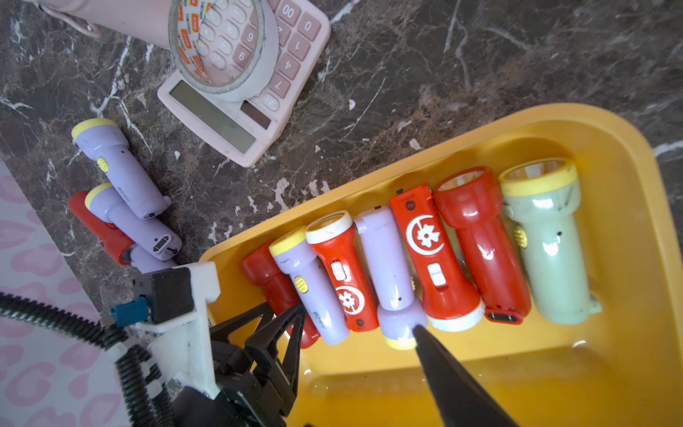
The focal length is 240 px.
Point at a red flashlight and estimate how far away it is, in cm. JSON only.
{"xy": [468, 198], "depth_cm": 17.0}
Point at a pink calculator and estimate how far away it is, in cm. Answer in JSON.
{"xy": [240, 122], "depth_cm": 25.3}
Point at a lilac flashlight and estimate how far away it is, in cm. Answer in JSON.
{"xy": [155, 237], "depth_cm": 30.9}
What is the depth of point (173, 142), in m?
0.304
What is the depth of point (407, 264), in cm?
21.8
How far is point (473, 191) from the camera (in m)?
0.168
